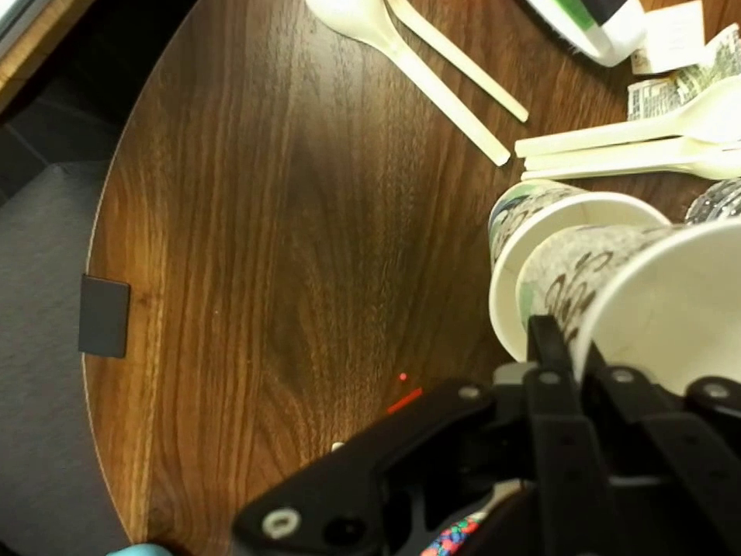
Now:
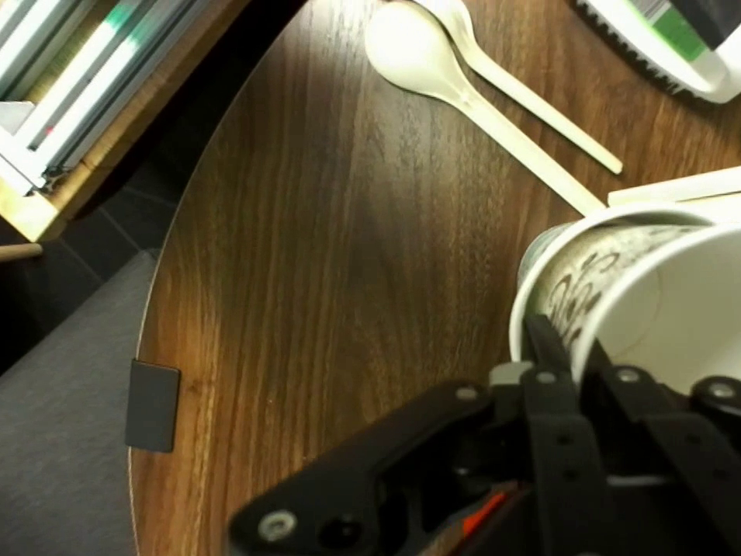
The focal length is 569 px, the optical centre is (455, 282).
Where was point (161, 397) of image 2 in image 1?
[111, 309]
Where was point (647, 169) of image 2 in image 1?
[549, 119]
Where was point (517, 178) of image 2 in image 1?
[438, 121]
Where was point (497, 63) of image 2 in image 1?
[423, 16]
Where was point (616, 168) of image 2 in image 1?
[523, 116]
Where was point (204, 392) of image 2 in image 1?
[153, 304]
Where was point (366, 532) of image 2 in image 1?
on the gripper
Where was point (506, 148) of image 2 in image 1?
[428, 96]
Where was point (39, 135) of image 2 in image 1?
out of view
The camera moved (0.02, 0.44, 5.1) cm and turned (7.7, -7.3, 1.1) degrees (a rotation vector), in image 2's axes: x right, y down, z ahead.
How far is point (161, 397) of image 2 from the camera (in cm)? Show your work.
In image 1: (111, 309)
Lens distortion: small
Corrected for the turn = (111, 309) rotated by (-7.7, 7.3, -1.1) degrees = (200, 388)
Parallax in x = 200 − 161 = 39 px
Pixels from centre = 200 − 455 = -255 px
Depth = (focal length × move right − pixels from centre × move ahead) ÷ parallax = (569 × 0.02 − (-255) × 5.1) ÷ 39 = (11.38 − (-1300.5)) ÷ 39 = 1311.88 ÷ 39 = 33.6 cm
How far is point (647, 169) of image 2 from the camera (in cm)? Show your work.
In image 1: (549, 119)
Lens distortion: small
Corrected for the turn = (549, 119) rotated by (-7.7, 7.3, -1.1) degrees = (619, 193)
Parallax in x = 619 − 647 = -28 px
Pixels from centre = 619 − 455 = 164 px
Depth = (focal length × move right − pixels from centre × move ahead) ÷ parallax = (569 × 0.02 − 164 × 5.1) ÷ (-28) = (11.38 − 836.4) ÷ (-28) = -825.02 ÷ (-28) = 29.5 cm
